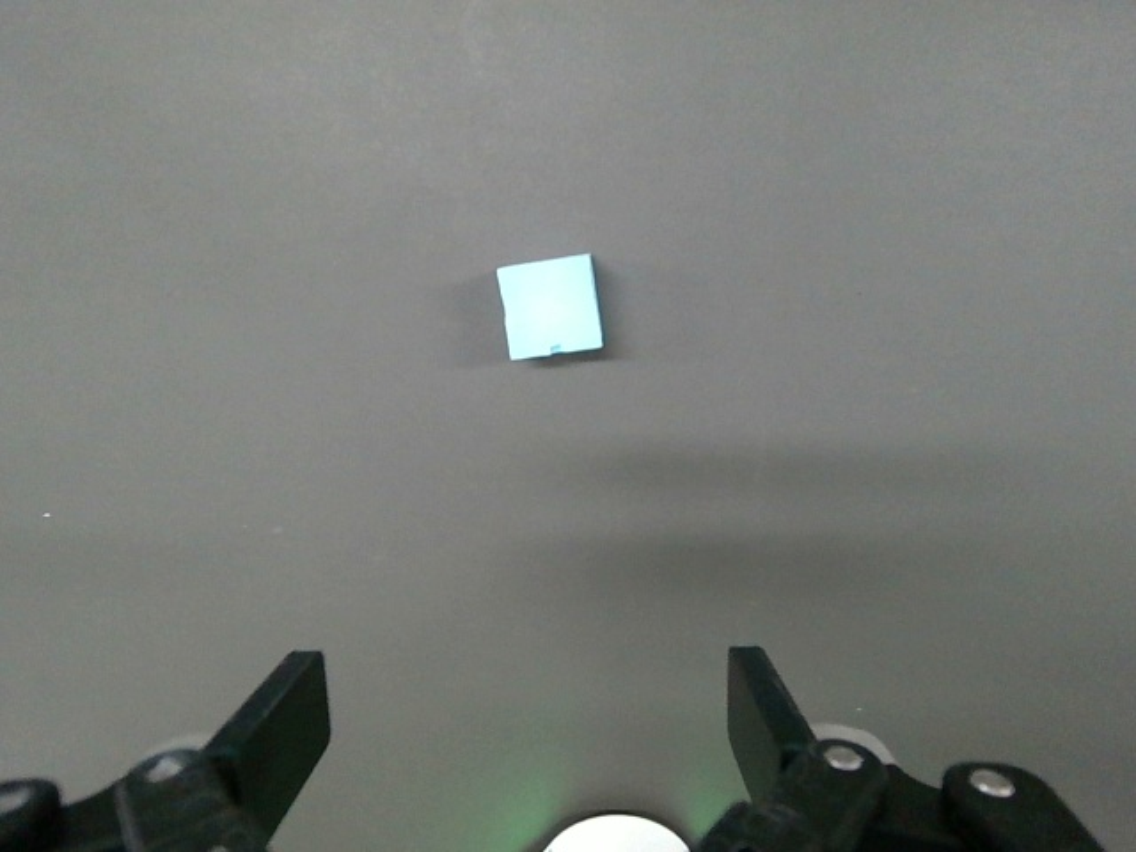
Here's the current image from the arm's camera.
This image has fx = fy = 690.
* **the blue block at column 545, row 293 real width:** 61 mm
